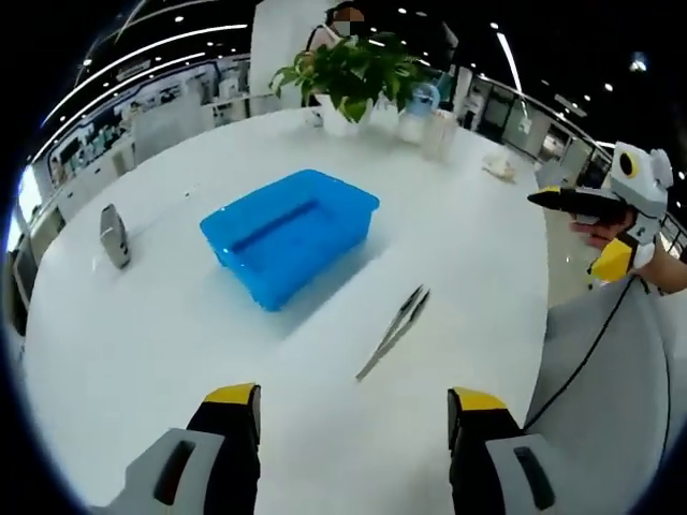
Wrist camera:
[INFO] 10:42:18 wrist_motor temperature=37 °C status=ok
> Find which of the tweezers near [394, 330] and the container near [287, 232] lies farther from the camera. Tell me briefly.
Farther: the container
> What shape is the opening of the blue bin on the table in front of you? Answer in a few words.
roughly rectangular
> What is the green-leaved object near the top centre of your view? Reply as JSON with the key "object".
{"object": "potted plant"}
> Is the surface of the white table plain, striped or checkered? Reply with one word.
plain
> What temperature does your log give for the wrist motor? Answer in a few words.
37 °C
